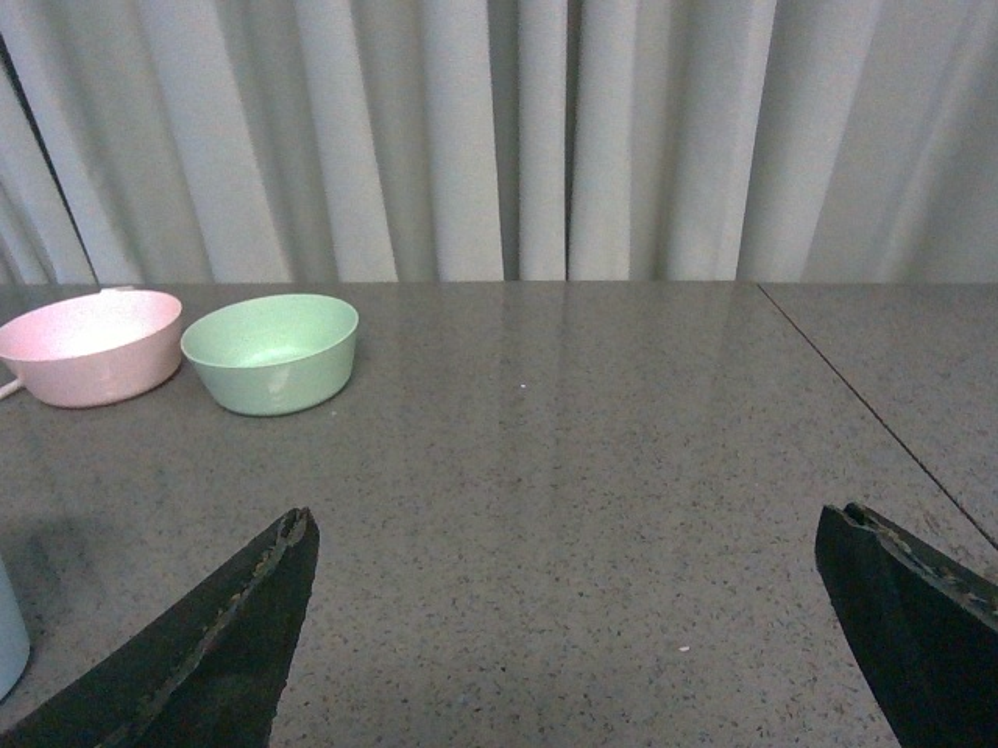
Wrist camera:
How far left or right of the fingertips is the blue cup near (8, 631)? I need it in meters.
left by 0.207
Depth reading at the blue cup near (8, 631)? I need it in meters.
0.250
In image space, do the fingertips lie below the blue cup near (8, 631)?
no
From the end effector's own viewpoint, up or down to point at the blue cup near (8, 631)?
down
